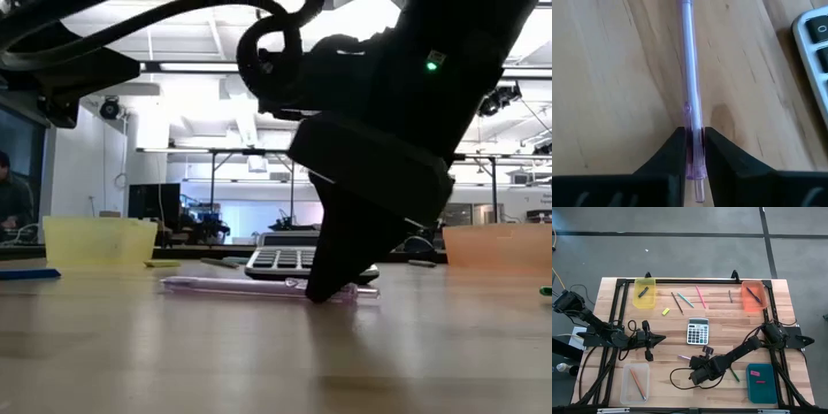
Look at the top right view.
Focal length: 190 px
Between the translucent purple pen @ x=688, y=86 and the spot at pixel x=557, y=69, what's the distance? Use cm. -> 6.4 centimetres
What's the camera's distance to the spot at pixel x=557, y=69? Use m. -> 0.082 metres
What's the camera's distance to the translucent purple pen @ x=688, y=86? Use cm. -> 9.9 centimetres
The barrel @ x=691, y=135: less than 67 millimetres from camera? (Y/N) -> N
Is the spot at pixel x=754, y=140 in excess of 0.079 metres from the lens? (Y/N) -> Y
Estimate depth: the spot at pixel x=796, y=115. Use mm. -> 118 millimetres
